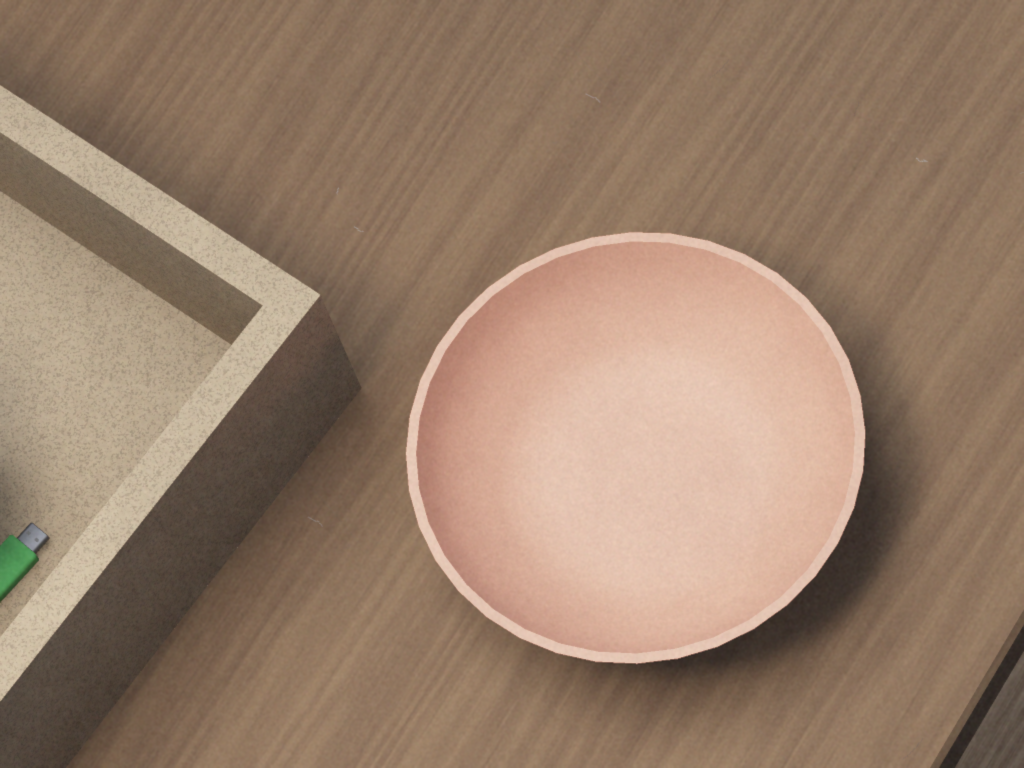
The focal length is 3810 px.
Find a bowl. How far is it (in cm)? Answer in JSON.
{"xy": [635, 447], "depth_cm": 117.0}
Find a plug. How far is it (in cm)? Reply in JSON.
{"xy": [19, 557], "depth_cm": 117.8}
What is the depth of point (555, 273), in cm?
116.6
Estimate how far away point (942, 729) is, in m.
1.129
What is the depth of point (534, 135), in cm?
121.8
